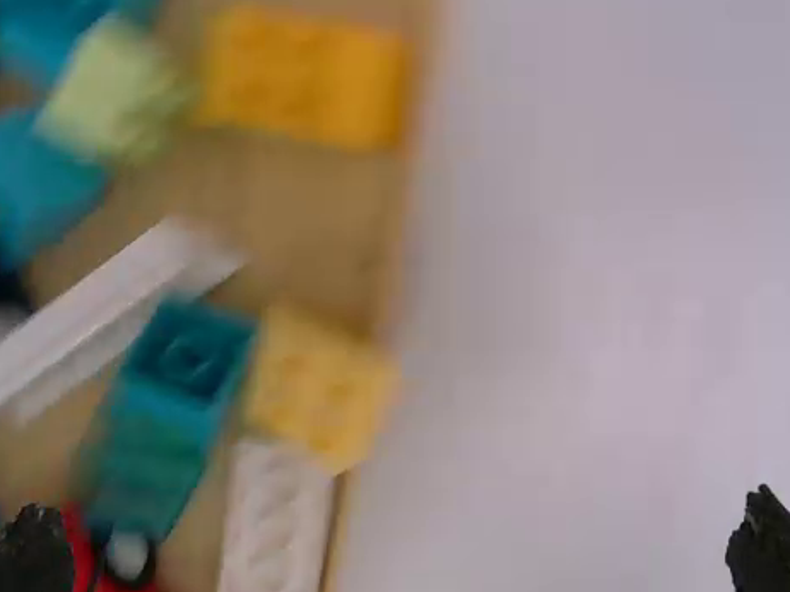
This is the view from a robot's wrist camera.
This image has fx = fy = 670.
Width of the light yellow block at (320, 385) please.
About 4.4 cm

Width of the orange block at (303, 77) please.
About 3.5 cm

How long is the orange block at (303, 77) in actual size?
About 6.2 cm

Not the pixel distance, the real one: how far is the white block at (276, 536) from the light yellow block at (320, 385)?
About 6.0 cm

